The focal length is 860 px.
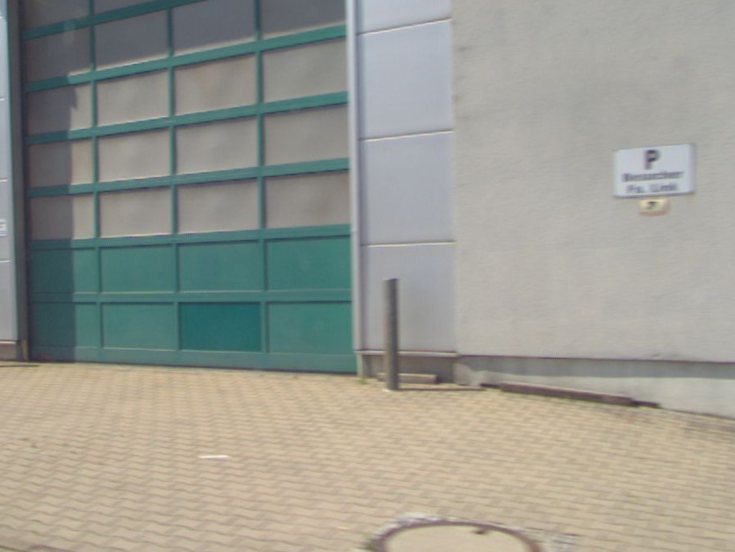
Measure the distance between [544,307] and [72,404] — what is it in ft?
14.5

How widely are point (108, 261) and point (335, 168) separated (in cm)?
320

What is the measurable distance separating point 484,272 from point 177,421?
3.12 metres

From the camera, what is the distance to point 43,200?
35.2 feet

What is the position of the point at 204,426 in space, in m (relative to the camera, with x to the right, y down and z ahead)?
(-1.33, 1.18, 6.90)

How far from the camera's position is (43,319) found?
10634mm

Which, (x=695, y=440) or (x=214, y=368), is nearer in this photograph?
(x=695, y=440)

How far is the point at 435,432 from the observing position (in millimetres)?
6644

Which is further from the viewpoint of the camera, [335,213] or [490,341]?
[335,213]

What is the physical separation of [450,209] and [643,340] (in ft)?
6.54

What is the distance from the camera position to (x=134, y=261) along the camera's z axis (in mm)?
10062

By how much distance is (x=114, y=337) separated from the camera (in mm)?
10188

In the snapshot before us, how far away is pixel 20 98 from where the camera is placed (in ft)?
34.7

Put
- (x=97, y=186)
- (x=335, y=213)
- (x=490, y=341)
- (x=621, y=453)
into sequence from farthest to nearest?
(x=97, y=186) → (x=335, y=213) → (x=490, y=341) → (x=621, y=453)

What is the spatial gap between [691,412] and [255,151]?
192 inches

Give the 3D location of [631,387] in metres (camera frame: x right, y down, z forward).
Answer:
(2.20, 0.92, 7.79)

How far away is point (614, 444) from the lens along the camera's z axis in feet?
21.0

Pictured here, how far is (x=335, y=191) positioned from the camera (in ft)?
29.5

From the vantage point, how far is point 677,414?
7.57 metres

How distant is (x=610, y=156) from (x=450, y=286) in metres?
1.75

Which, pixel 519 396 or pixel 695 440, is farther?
pixel 519 396

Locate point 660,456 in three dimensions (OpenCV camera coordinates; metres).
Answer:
(1.94, 1.17, 6.18)

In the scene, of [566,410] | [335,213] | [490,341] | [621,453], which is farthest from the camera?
[335,213]
